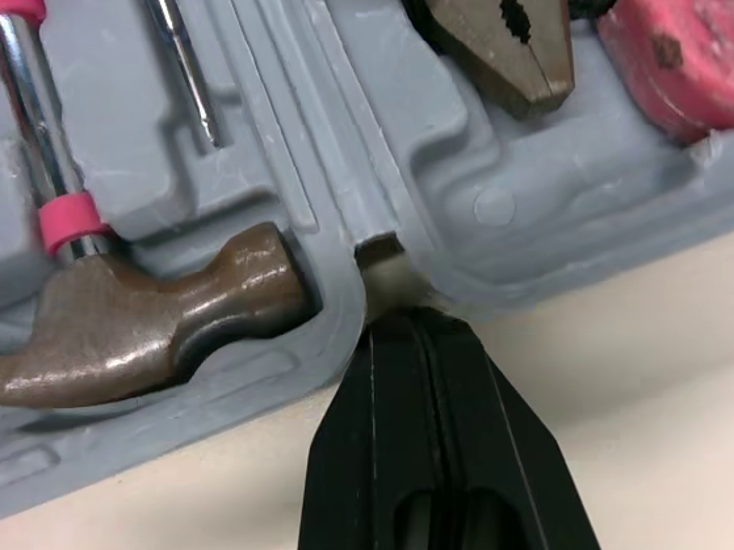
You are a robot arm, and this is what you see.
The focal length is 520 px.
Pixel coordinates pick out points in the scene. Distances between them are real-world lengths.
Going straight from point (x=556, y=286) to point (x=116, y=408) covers 0.079 meters.
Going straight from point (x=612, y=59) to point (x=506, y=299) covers 0.056 meters.
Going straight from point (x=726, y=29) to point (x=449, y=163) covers 0.052 meters.
